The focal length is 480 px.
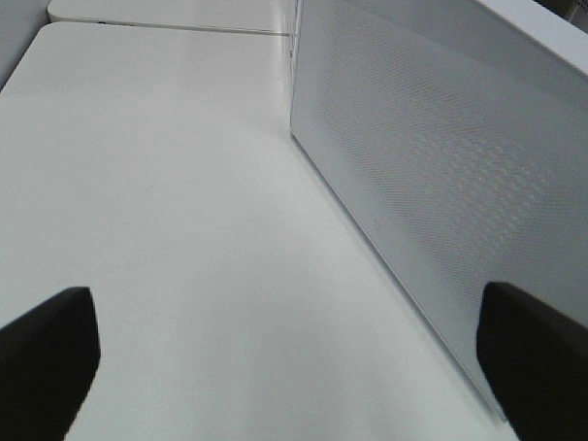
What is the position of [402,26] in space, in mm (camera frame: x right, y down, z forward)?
(71, -127, 310)

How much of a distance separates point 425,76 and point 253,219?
8.24 inches

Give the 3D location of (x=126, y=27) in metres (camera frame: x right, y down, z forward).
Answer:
(-0.231, -0.266, 0.651)

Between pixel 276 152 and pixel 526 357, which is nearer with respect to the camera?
pixel 526 357

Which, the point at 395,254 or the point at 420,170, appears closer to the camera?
the point at 420,170

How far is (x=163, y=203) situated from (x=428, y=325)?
0.853 feet

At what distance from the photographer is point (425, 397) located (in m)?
0.352

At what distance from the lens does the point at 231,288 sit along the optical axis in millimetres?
400

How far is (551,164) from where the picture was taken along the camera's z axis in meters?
0.242

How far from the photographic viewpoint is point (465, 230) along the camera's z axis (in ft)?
1.037

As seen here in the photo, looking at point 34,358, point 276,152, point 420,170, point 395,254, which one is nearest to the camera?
point 34,358

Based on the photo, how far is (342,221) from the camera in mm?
452

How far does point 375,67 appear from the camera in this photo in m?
0.350

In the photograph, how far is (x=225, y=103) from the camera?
557 millimetres

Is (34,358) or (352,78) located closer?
(34,358)

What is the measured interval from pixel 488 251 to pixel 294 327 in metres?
0.158

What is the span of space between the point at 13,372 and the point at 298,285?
0.323 metres

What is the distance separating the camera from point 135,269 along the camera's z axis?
40.6 centimetres

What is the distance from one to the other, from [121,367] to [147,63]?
0.397m

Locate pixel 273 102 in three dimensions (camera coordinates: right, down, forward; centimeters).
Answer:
(-2.5, -14.0, 56.3)

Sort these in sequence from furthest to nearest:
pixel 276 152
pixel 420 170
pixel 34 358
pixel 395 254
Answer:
1. pixel 276 152
2. pixel 395 254
3. pixel 420 170
4. pixel 34 358

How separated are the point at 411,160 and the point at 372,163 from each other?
5.4 centimetres

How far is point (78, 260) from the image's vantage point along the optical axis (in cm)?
40.9
